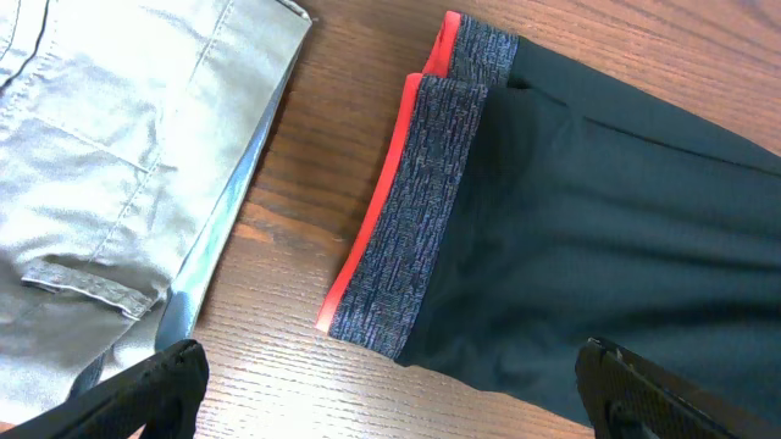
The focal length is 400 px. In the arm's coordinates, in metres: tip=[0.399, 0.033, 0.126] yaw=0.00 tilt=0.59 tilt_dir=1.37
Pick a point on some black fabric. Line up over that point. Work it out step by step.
Black fabric: at (611, 239)
Going straight down, the gripper lands at: (363, 308)
Error right in the picture ≈ 0.151 m
Error up in the picture ≈ 0.042 m
Picture right, in the arm's axes = (cos(yaw), sin(yaw)) = (cos(0.00), sin(0.00)) = (1.000, 0.000)
Picture up, in the arm's axes = (-sin(yaw), cos(yaw)) = (0.000, 1.000)
Move = error right * picture right + error up * picture up = 0.151 * (1.000, 0.000) + 0.042 * (0.000, 1.000) = (0.151, 0.042) m
Goal = tip + move = (0.399, 0.033) + (0.151, 0.042) = (0.550, 0.075) m
Distance to move = sqrt(0.151^2 + 0.042^2) = 0.157 m
Lined up already (within 0.02 m)? 0.157 >= 0.02, so no
